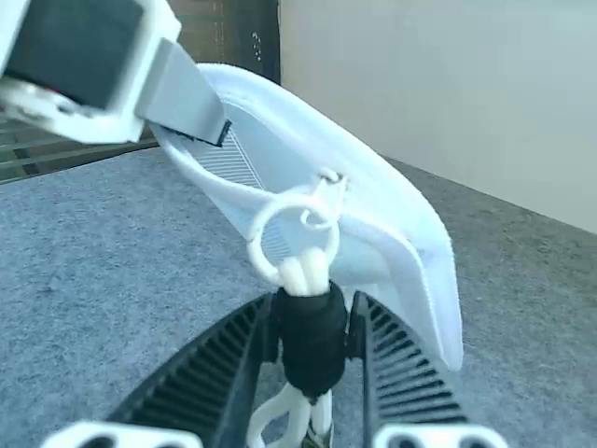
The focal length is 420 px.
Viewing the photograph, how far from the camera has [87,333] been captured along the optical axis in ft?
0.966

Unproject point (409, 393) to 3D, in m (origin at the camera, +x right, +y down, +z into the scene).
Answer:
(0.021, 0.035, 0.088)

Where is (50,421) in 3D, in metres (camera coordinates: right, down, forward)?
(-0.147, 0.111, 0.237)

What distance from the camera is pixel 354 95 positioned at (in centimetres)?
62.1

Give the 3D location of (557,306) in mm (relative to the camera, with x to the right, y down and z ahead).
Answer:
(188, 63, 322)

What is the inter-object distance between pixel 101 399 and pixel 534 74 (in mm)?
466

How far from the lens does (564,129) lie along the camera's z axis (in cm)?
41.7

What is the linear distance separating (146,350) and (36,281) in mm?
131

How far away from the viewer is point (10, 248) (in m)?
0.379

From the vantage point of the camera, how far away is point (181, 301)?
321 mm

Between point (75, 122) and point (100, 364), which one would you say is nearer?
point (75, 122)

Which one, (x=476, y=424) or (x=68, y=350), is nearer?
(x=476, y=424)

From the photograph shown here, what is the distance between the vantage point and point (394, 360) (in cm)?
9.9

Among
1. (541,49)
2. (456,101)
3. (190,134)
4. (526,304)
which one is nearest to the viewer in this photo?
(190,134)

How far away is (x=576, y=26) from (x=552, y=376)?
315 mm

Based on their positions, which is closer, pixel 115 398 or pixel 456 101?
pixel 115 398

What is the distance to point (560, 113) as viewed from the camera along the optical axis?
41.6 cm

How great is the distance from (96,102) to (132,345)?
220mm

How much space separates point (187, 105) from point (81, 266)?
274 mm

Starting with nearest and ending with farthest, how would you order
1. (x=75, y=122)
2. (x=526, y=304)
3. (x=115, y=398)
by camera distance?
1. (x=75, y=122)
2. (x=115, y=398)
3. (x=526, y=304)

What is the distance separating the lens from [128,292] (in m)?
0.330

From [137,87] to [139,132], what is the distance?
13mm

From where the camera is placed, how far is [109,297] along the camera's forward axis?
0.325m
